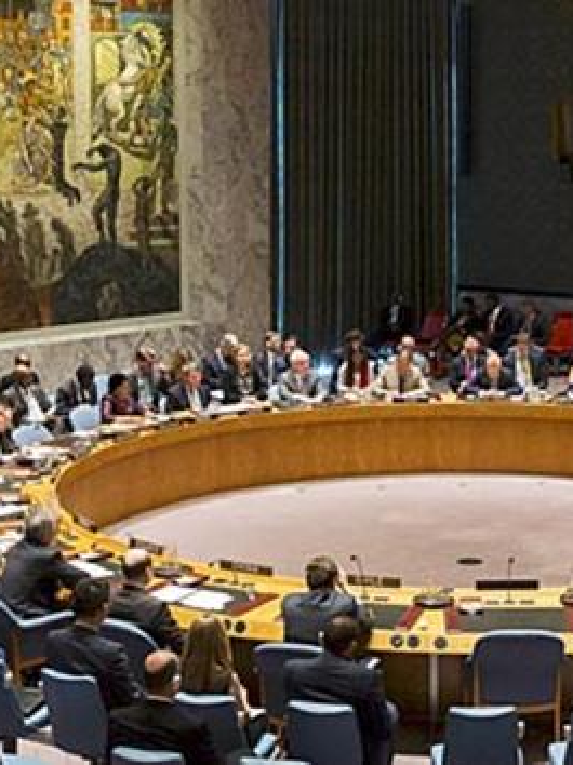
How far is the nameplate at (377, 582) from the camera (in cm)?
1019.5
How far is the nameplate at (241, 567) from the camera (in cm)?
1046.1
